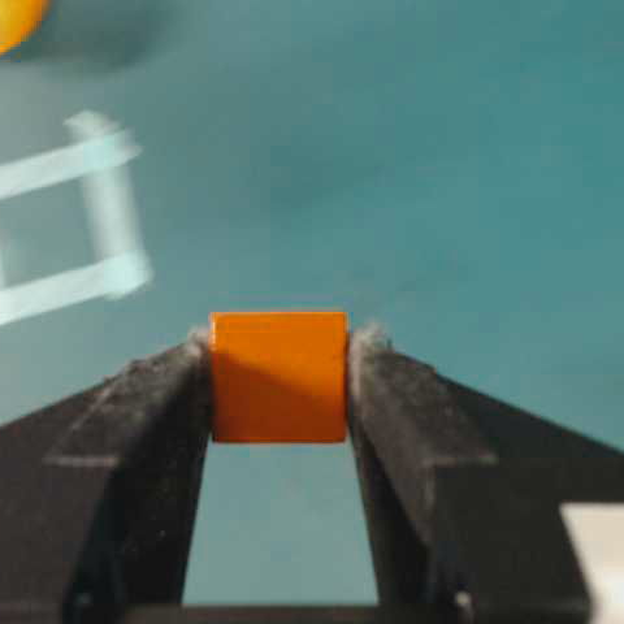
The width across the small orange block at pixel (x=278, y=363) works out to 0.022 m.
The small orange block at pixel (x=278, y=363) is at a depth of 0.140 m.
